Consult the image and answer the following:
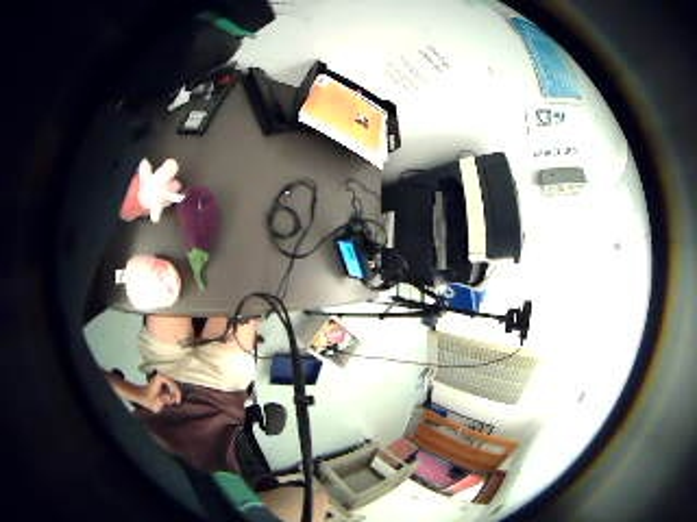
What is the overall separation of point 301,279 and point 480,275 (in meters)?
0.97

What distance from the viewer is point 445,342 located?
1.89m

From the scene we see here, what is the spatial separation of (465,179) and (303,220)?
0.73 m

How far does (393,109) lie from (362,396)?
90.83 inches

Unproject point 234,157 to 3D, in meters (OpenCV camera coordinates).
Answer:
(-0.297, -0.235, 0.313)

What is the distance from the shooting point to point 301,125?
0.39 m

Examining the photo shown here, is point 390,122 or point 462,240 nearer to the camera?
point 390,122

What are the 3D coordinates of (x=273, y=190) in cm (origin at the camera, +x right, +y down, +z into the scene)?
(-20.5, -15.7, 37.9)

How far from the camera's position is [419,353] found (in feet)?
6.29

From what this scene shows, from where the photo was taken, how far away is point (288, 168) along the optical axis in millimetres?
401

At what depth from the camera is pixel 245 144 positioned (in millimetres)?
326

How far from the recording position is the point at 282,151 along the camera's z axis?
387mm

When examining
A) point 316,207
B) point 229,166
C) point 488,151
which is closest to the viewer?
point 229,166

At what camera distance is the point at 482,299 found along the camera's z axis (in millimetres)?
1488

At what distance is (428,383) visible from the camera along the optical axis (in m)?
1.92

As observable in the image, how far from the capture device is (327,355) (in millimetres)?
1094

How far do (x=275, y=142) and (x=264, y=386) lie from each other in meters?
1.54

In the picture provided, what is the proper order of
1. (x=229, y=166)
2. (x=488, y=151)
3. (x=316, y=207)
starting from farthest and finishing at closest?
1. (x=488, y=151)
2. (x=316, y=207)
3. (x=229, y=166)

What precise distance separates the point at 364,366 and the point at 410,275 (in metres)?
1.22

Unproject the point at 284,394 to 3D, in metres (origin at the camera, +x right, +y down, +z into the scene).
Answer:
(-0.575, 1.190, 1.005)

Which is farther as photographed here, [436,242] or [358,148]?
[436,242]

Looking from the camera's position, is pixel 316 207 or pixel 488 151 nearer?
pixel 316 207

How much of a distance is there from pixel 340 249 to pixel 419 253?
1.576ft
